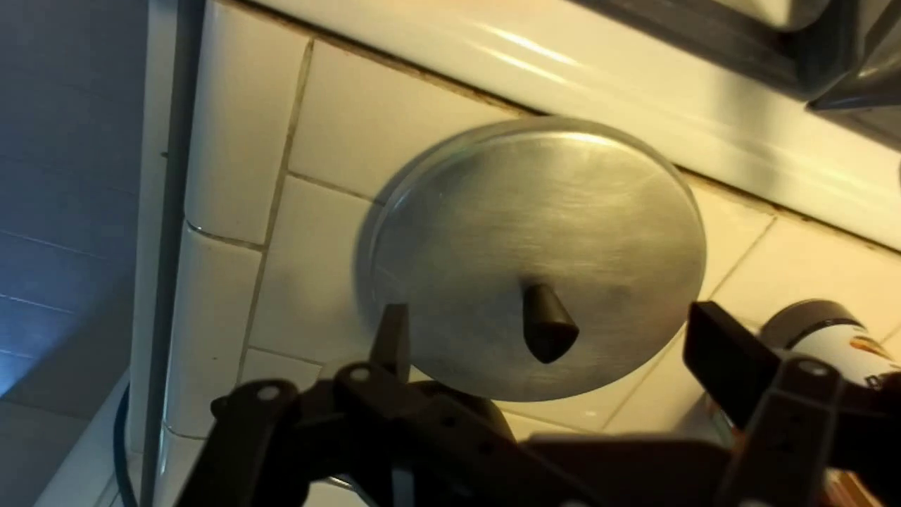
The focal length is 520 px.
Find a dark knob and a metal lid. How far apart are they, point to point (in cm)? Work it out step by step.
Dark knob: at (547, 324), depth ≈ 19.7 cm
Metal lid: at (535, 210), depth ≈ 20.9 cm
Offset in the image plane ≈ 4.4 cm
Depth offset = 20.9 − 19.7 = 1.2 cm
Distance = √(offset in the image plane² + depth offset²) = √(4.4² + 1.2²) = 4.6 cm
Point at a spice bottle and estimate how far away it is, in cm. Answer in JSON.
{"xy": [823, 328], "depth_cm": 25.7}
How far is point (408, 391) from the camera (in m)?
0.106
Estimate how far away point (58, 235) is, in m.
1.332
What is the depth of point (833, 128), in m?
0.228
